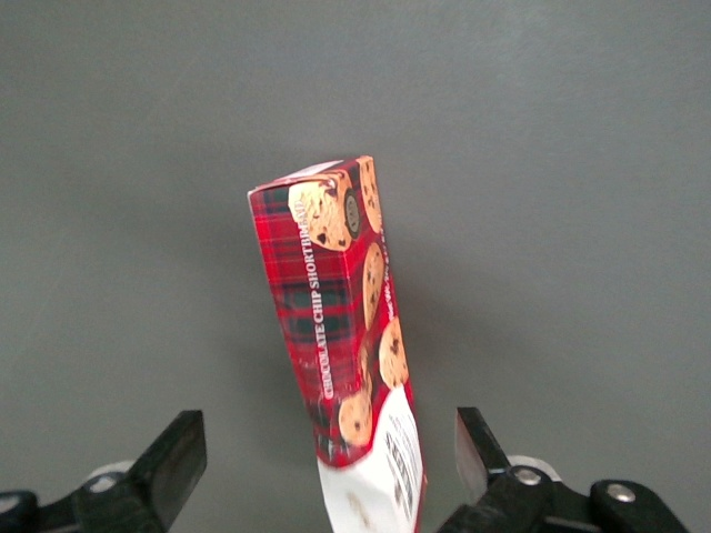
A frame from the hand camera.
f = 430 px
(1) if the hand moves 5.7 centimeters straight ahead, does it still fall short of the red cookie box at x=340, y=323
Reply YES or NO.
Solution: NO
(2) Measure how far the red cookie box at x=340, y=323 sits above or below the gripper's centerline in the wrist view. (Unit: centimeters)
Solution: up: 2.2 centimeters
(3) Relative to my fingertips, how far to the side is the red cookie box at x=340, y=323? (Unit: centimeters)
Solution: right: 0.4 centimeters
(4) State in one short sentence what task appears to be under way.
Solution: A gripper seems to be about to pick up a box of cookies.
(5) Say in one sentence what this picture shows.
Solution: A red plaid box of chocolate chip shortbread sits on a plain grey surface, with the two dark fingers of a gripper at the bottom of the view.
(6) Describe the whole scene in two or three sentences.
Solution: A tall, narrow red box with a tartan pattern and pictures of chocolate chip cookies is near the middle of a plain grey background. Its lower part has a white area with printed text. Two black gripper fingers with metal screws reach in from the bottom left and bottom right, open on either side of the box.
